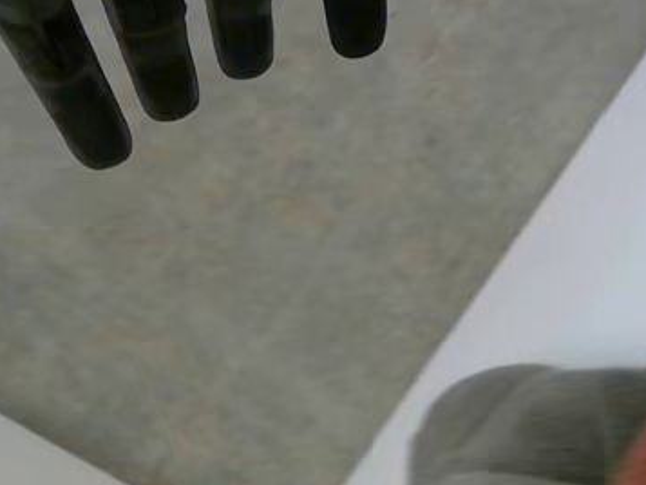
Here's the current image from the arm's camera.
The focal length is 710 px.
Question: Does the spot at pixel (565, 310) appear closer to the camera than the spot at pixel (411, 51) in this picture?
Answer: yes

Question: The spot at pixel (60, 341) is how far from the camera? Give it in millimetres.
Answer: 558

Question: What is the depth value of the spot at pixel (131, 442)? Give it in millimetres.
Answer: 568

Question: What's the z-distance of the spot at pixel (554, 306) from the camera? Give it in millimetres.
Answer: 414

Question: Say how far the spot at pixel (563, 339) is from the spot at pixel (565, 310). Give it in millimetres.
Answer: 26

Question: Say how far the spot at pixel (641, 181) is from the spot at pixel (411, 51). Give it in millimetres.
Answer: 212

